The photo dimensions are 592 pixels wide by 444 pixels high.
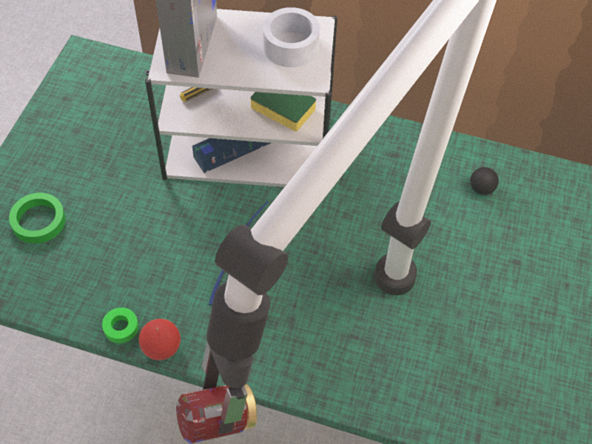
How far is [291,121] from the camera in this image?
1729mm

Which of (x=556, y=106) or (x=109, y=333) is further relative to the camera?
(x=556, y=106)

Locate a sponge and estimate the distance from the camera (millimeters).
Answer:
(284, 107), 1738 millimeters

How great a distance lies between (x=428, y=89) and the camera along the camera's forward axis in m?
2.339

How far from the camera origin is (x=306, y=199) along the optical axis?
1.088 m

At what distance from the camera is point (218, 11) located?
1.723 m

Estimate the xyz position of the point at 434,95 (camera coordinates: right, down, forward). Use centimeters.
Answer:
(20.6, -18.7, 136.1)

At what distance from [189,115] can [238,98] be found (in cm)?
10.4

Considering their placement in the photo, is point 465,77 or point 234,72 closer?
point 465,77

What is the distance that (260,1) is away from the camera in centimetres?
227.2

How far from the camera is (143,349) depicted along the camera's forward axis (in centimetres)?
161.1

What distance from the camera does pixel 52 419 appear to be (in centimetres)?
251.3

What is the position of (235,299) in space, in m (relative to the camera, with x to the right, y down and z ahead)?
(-0.073, 0.093, 1.109)

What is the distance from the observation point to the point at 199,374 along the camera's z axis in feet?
5.359

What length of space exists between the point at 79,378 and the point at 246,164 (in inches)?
40.47

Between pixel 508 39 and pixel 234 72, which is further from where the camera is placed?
pixel 508 39

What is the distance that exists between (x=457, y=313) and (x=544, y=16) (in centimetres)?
75.0

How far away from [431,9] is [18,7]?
2591 millimetres
